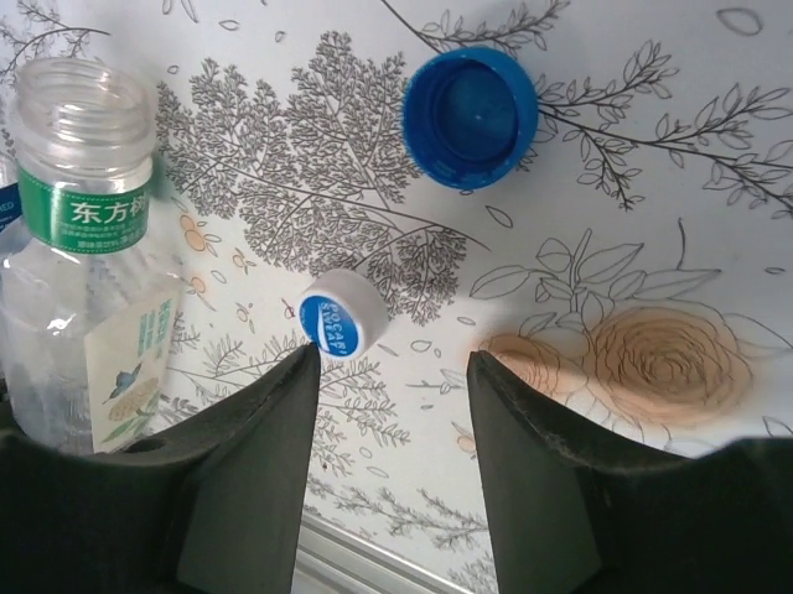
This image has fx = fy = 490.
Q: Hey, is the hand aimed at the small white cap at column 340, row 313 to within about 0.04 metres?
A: yes
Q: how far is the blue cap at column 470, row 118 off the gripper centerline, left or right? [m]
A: right by 0.019 metres
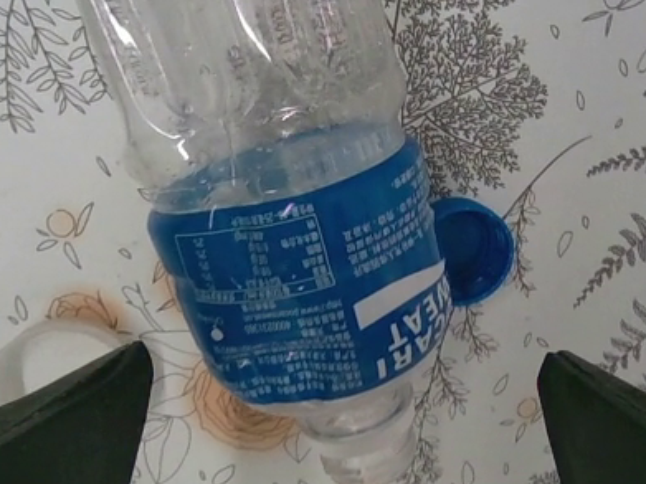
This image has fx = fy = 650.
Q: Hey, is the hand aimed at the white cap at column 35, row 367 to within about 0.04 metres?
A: no
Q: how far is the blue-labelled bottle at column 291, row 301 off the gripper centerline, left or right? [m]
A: left by 0.010 metres
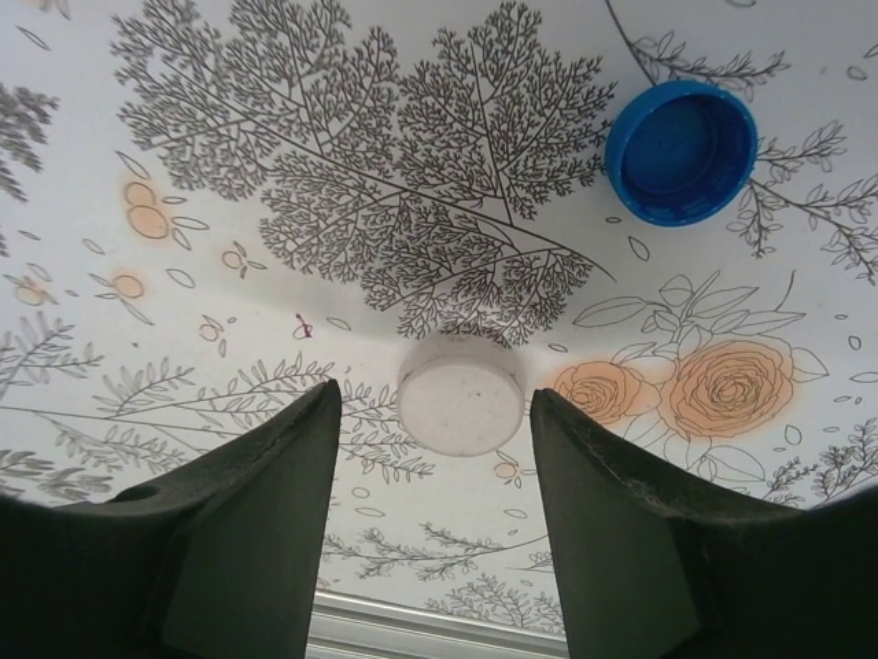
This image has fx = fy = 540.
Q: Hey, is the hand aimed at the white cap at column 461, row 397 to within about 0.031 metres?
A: yes
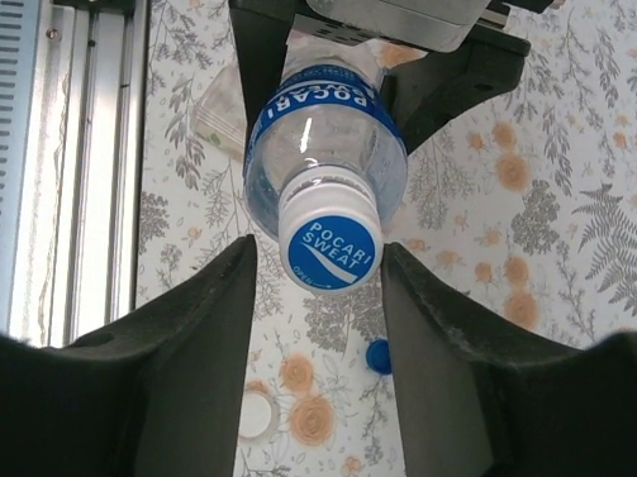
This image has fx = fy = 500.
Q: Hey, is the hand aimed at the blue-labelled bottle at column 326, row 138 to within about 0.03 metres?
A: yes
